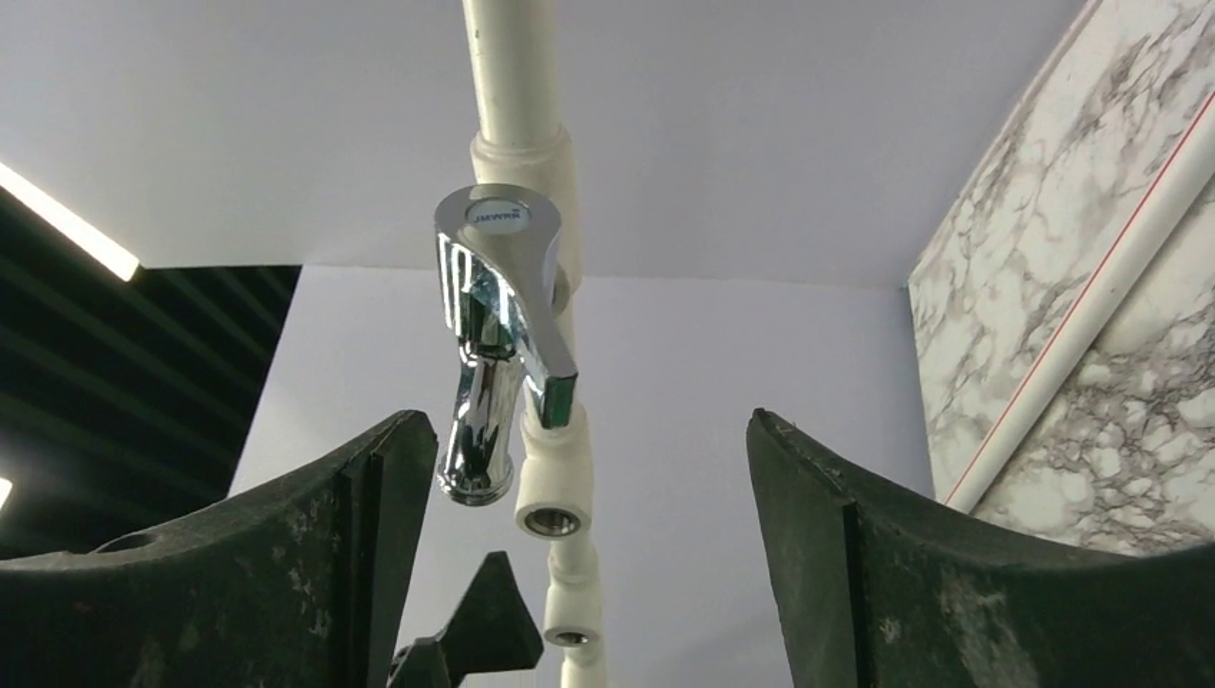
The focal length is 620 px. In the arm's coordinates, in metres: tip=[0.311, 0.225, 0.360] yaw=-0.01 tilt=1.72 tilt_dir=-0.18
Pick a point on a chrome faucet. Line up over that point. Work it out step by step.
Chrome faucet: at (495, 218)
Going straight down, the gripper lands: right of the image
Gap right in the image ≈ 0.021 m, ignoring height (the point only appears left of the landing spot because of the viewpoint)
Gap up in the image ≈ -0.043 m
Image right, in the arm's axes = (cos(yaw), sin(yaw)) = (cos(-0.01), sin(-0.01)) = (1.000, -0.010)
Image up, in the arm's axes = (-sin(yaw), cos(yaw)) = (0.010, 1.000)
Move = gap right × image right + gap up × image up = 0.021 × (1.000, -0.010) + (-0.043) × (0.010, 1.000) = (0.021, -0.043) m
Target = tip + move = (0.311, 0.225) + (0.021, -0.043) = (0.332, 0.182) m
Length of the move = √(0.021² + (-0.043)²) = 0.048 m
Already lined up (within 0.02 m)? 0.048 ≥ 0.02, so no
